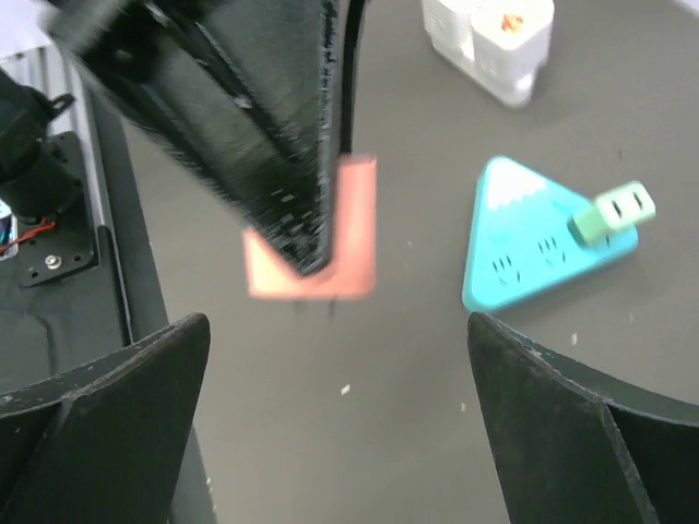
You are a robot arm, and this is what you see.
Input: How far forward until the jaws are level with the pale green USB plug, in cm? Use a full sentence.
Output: The fingertips would draw even with the pale green USB plug after a forward move of 14.7 centimeters.
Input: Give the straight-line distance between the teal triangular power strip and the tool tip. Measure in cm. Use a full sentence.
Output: Distance from the claw tips to the teal triangular power strip is estimated at 24.3 centimeters.
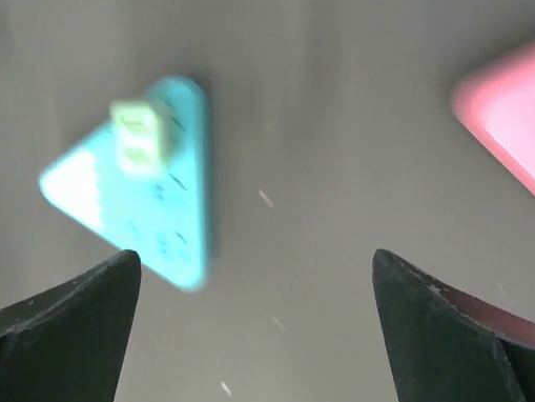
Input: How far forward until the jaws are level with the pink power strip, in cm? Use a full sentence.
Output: The fingertips would draw even with the pink power strip after a forward move of 9.6 centimeters.
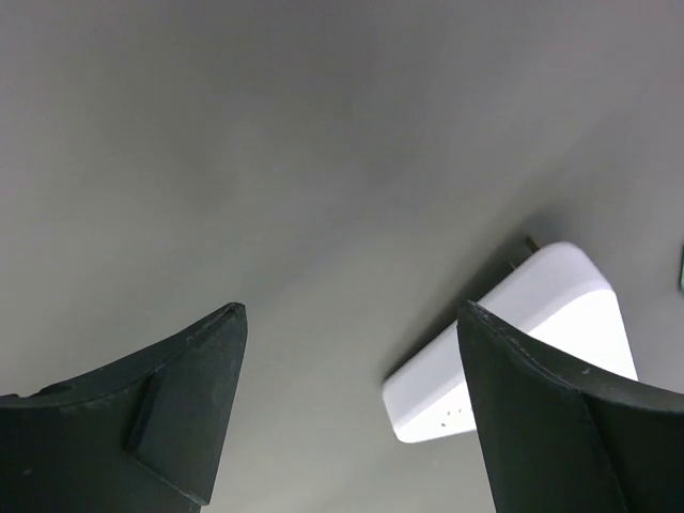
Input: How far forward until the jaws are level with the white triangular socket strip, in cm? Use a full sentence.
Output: The fingertips would draw even with the white triangular socket strip after a forward move of 1.9 centimeters.
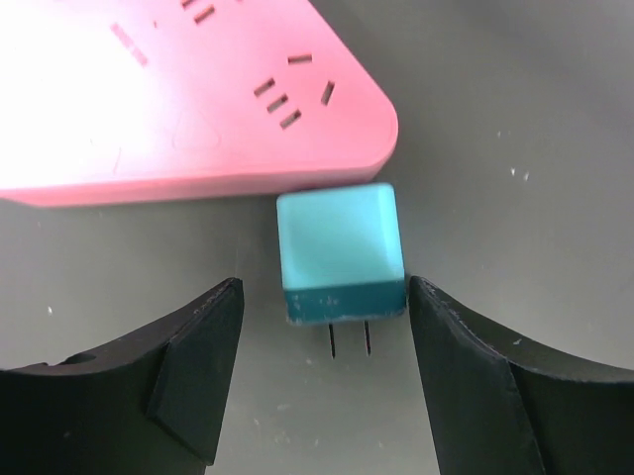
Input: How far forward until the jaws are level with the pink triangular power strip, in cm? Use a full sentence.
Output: The fingertips would draw even with the pink triangular power strip after a forward move of 2.1 centimeters.
